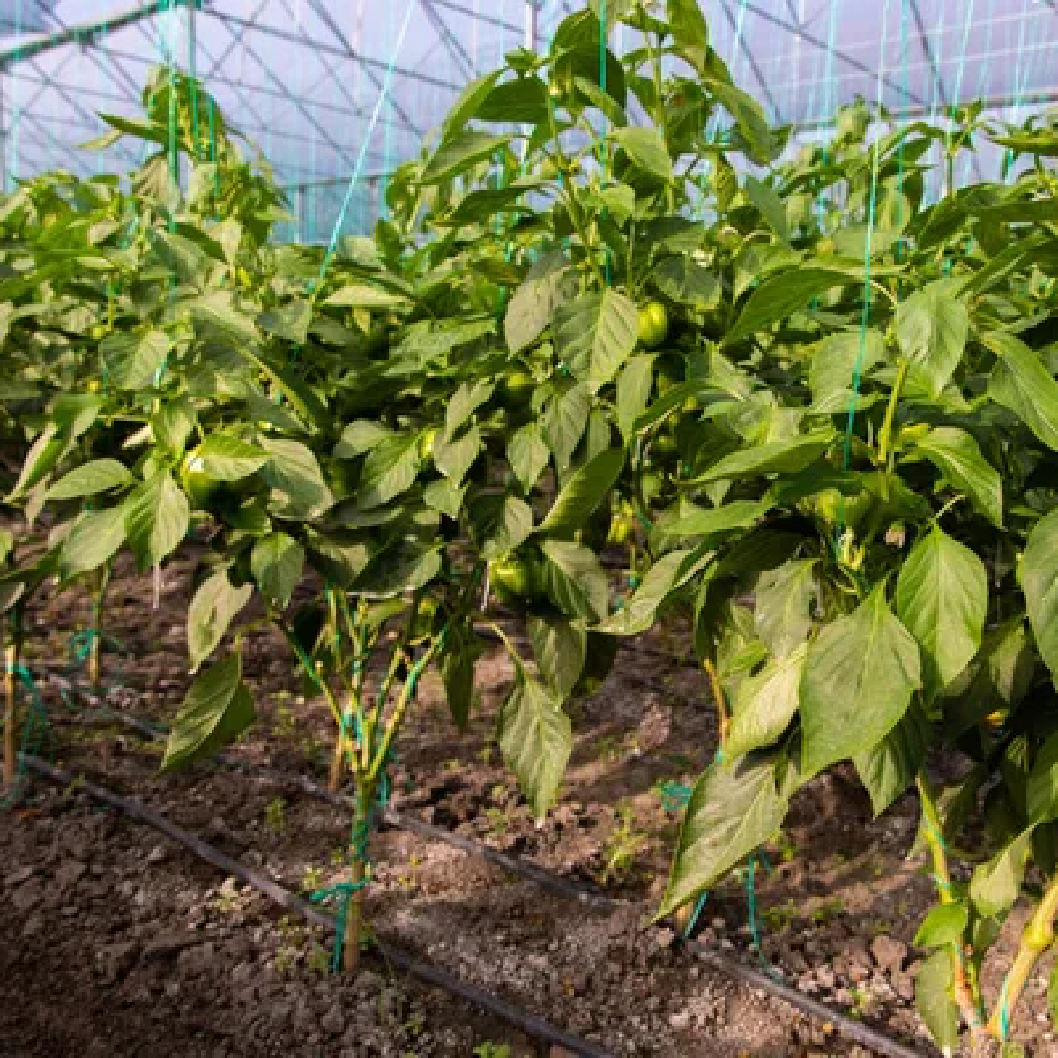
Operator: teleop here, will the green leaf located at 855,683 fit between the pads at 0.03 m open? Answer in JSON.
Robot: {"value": false}
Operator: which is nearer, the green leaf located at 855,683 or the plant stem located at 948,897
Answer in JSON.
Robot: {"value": "green leaf"}
